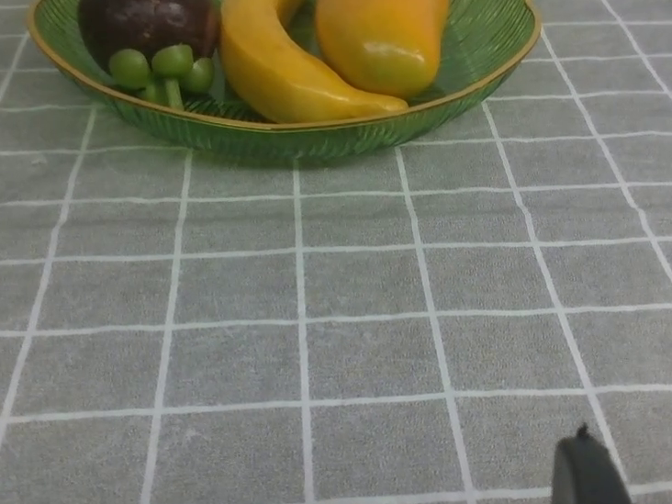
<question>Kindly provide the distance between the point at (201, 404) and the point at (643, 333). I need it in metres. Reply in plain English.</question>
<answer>It comes to 0.156m.</answer>
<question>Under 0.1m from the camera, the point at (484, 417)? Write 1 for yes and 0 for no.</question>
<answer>0</answer>
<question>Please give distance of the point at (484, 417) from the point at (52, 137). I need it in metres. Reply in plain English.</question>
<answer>Around 0.243m, point to point.</answer>
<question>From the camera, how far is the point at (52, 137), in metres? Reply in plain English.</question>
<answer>Roughly 0.391m.</answer>
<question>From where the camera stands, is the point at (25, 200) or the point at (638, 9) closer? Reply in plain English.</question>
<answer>The point at (25, 200), by the look of it.</answer>
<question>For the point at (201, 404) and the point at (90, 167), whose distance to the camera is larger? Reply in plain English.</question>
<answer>Farther: the point at (90, 167)</answer>
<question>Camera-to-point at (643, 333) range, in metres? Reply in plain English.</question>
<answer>It's about 0.294m away.</answer>
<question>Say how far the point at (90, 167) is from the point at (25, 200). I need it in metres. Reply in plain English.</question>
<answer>That's roughly 0.033m.</answer>
